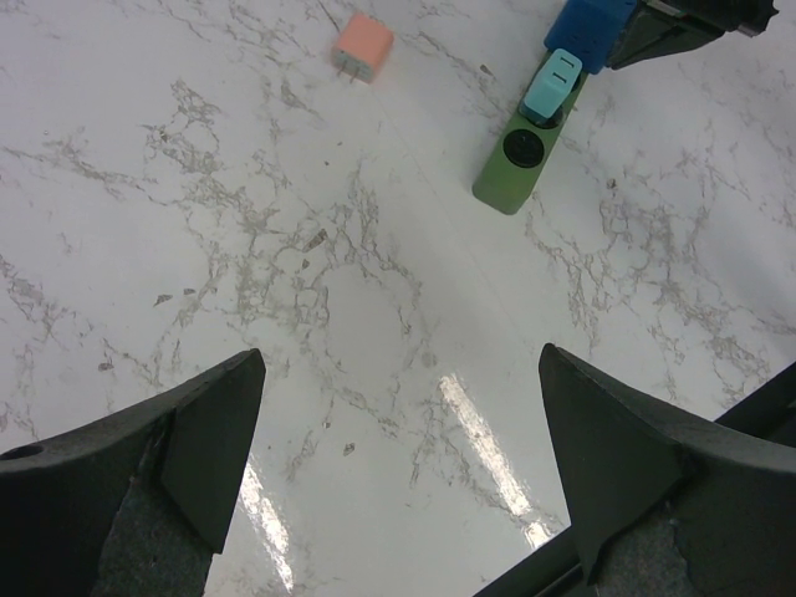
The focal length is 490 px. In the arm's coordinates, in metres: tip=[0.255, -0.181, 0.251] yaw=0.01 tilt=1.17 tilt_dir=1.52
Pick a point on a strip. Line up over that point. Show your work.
Strip: pixel (510, 174)
Where the gripper would land: (360, 410)
Offset right in the image ≈ 0.120 m
Offset up in the image ≈ 0.194 m
Image right, in the arm's axes = (cos(yaw), sin(yaw)) = (cos(0.01), sin(0.01)) = (1.000, 0.010)
Image up, in the arm's axes = (-sin(yaw), cos(yaw)) = (-0.010, 1.000)
Move = offset right · image right + offset up · image up = 0.120 · (1.000, 0.010) + 0.194 · (-0.010, 1.000) = (0.118, 0.195) m
New position = tip + move = (0.255, -0.181) + (0.118, 0.195) = (0.373, 0.014) m
Distance to move = √(0.118² + 0.195²) = 0.228 m
Already lined up (within 0.02 m)? 0.228 ≥ 0.02, so no
